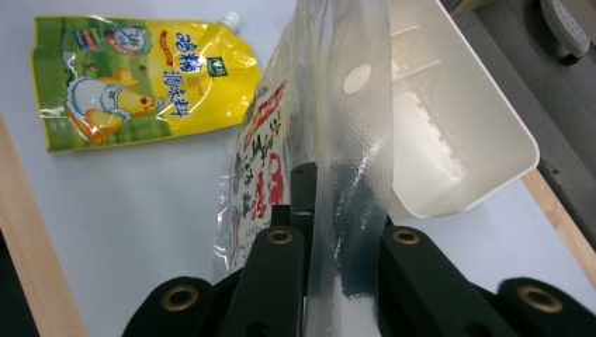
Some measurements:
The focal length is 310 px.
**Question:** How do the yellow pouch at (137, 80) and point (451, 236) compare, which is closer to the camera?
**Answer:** yellow pouch at (137, 80)

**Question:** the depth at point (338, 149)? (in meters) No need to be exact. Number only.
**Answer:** 0.08

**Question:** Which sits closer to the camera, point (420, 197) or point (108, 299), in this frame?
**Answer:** point (108, 299)

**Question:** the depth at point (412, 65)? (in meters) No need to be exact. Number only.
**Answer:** 0.38

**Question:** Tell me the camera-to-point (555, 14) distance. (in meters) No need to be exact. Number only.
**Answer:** 1.41

